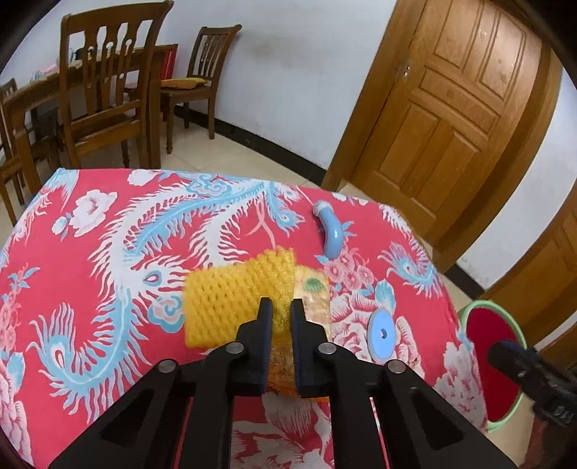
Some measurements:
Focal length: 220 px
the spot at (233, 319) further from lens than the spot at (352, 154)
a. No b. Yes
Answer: a. No
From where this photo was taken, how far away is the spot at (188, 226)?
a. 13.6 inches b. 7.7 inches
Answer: b. 7.7 inches
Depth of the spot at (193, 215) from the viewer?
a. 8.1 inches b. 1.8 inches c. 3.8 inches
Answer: a. 8.1 inches
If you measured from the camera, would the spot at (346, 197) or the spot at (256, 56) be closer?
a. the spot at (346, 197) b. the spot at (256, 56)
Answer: a. the spot at (346, 197)
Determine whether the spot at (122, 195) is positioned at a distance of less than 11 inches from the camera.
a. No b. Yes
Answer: b. Yes
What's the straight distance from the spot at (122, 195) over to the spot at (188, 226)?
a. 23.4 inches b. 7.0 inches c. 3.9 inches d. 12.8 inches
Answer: c. 3.9 inches
